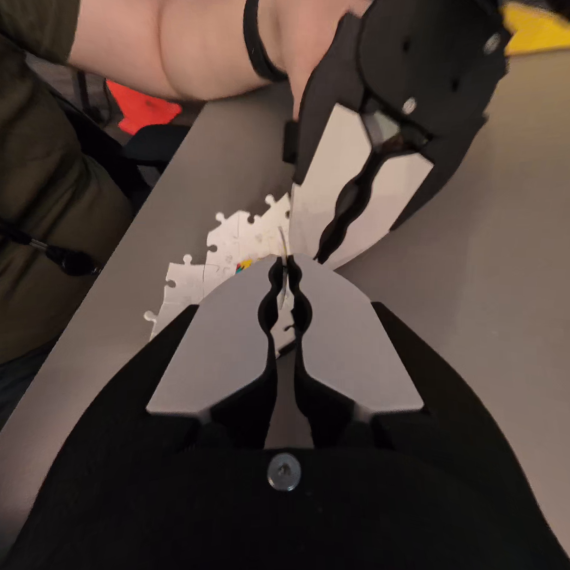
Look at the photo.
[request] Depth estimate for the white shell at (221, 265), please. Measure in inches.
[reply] 7.8in or so.
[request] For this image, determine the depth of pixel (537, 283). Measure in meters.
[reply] Looks like 0.162m.
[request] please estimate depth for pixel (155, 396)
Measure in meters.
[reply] Somewhere near 0.069m.
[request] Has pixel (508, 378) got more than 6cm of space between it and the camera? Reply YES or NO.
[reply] YES
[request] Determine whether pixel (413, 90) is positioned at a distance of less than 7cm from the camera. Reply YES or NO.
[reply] NO
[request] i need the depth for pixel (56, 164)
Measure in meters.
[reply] Pixel (56, 164) sits about 0.318m away.
